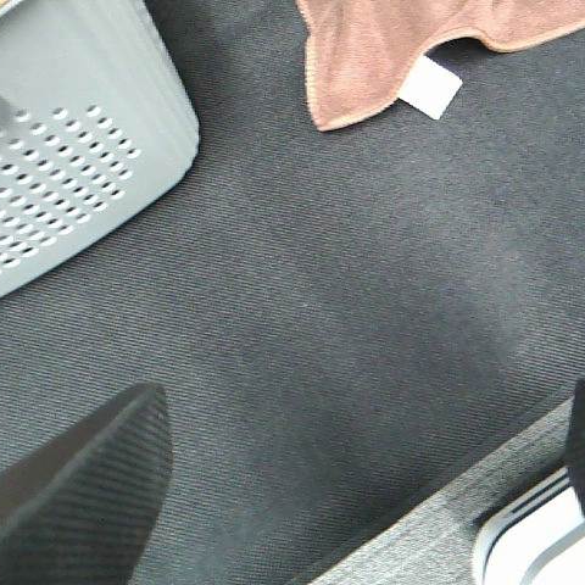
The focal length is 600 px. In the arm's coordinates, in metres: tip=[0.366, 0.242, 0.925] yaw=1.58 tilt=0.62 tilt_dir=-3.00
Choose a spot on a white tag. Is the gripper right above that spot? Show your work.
White tag: pixel (432, 85)
Where the gripper would land: (393, 421)
Error right in the picture: about 0.022 m
Error up in the picture: about 0.190 m
Picture right, in the arm's axes = (cos(yaw), sin(yaw)) = (cos(1.58), sin(1.58)) = (-0.009, 1.000)
Picture up, in the arm's axes = (-sin(yaw), cos(yaw)) = (-1.000, -0.009)
Move = error right * picture right + error up * picture up = 0.022 * (-0.009, 1.000) + 0.190 * (-1.000, -0.009) = (-0.190, 0.020) m
New position = tip + move = (0.366, 0.242) + (-0.190, 0.020) = (0.176, 0.262) m
Length of the move = sqrt((-0.190)^2 + 0.020^2) = 0.191 m
Lined up (within 0.02 m)? 0.191 >= 0.02, so no
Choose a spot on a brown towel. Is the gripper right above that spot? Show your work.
Brown towel: pixel (363, 48)
Where the gripper would land: (393, 421)
Error right in the picture: about -0.018 m
Error up in the picture: about 0.215 m
Picture right, in the arm's axes = (cos(yaw), sin(yaw)) = (cos(1.58), sin(1.58)) = (-0.009, 1.000)
Picture up, in the arm's axes = (-sin(yaw), cos(yaw)) = (-1.000, -0.009)
Move = error right * picture right + error up * picture up = -0.018 * (-0.009, 1.000) + 0.215 * (-1.000, -0.009) = (-0.215, -0.020) m
New position = tip + move = (0.366, 0.242) + (-0.215, -0.020) = (0.151, 0.222) m
Length of the move = sqrt((-0.215)^2 + (-0.020)^2) = 0.216 m
Lined up (within 0.02 m)? 0.216 >= 0.02, so no
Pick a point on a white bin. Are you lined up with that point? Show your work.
White bin: pixel (90, 122)
Where the gripper would land: (393, 421)
Error right in the picture: about -0.128 m
Error up in the picture: about 0.123 m
Picture right, in the arm's axes = (cos(yaw), sin(yaw)) = (cos(1.58), sin(1.58)) = (-0.009, 1.000)
Picture up, in the arm's axes = (-sin(yaw), cos(yaw)) = (-1.000, -0.009)
Move = error right * picture right + error up * picture up = -0.128 * (-0.009, 1.000) + 0.123 * (-1.000, -0.009) = (-0.122, -0.129) m
New position = tip + move = (0.366, 0.242) + (-0.122, -0.129) = (0.244, 0.113) m
Length of the move = sqrt((-0.122)^2 + (-0.129)^2) = 0.178 m
Lined up (within 0.02 m)? 0.178 >= 0.02, so no
